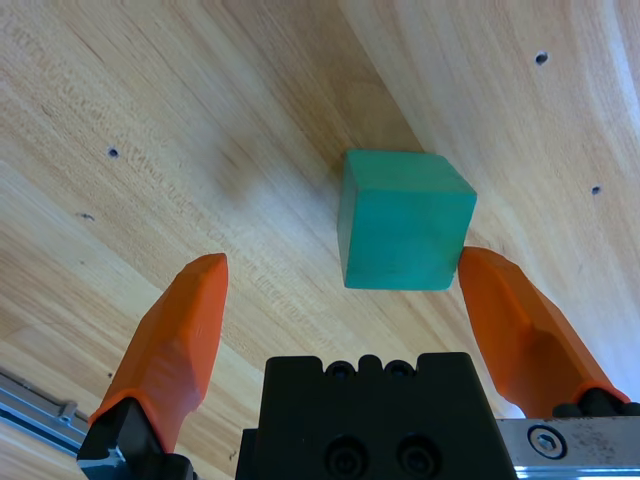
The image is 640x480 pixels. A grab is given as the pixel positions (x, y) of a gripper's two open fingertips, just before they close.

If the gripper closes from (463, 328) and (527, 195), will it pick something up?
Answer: No

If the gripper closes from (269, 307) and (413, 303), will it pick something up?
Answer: No

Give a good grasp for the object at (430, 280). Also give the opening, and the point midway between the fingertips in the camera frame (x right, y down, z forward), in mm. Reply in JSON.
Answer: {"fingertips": [[284, 201], [491, 212]], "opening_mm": 87, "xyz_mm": [29, -15, 163]}

